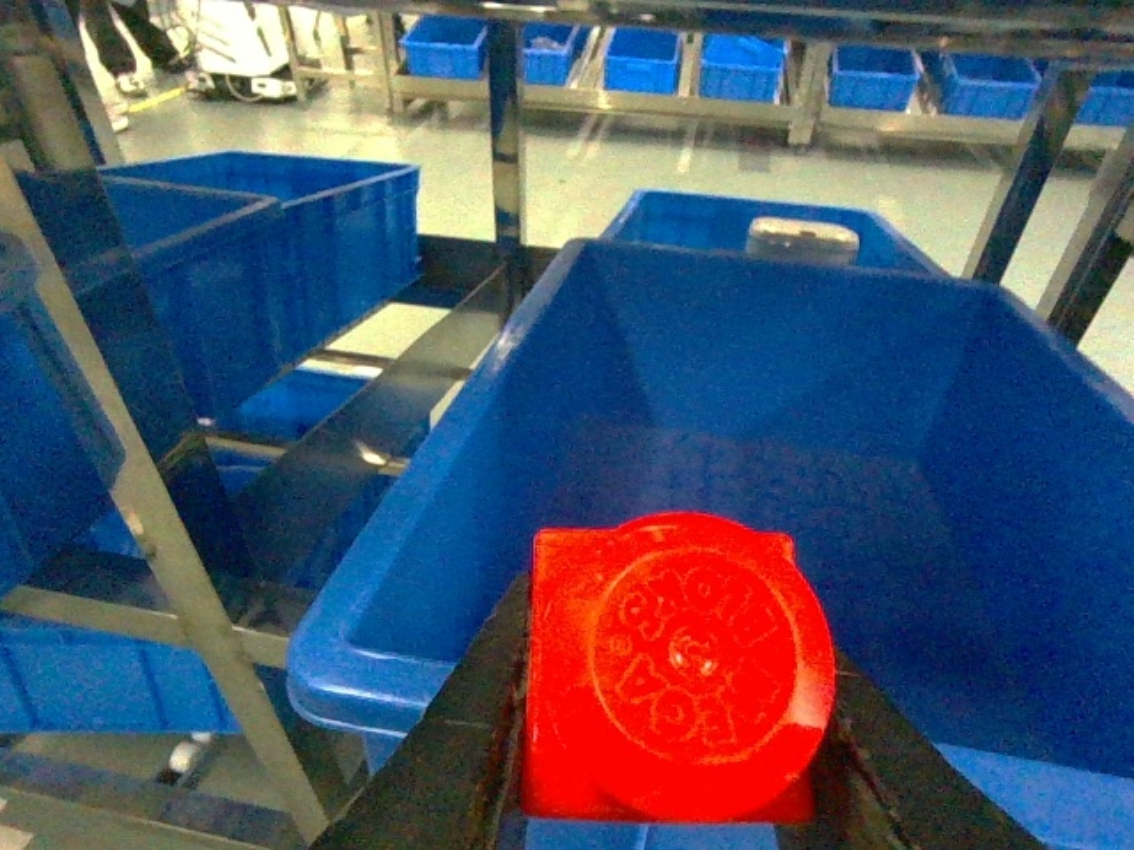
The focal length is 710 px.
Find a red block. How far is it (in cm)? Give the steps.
Position in the image: (674, 664)
Edges: (529, 662), (835, 672)
Size in the image = sqrt((835 - 529)**2 + (672 - 662)**2) = 306 px
Actual size ~ 3.0 cm
Distance = focal length * actual size / size in the image = 710 * 3.0 / 306 = 7.0 cm
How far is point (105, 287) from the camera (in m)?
0.310
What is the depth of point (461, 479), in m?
0.303
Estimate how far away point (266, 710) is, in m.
0.503
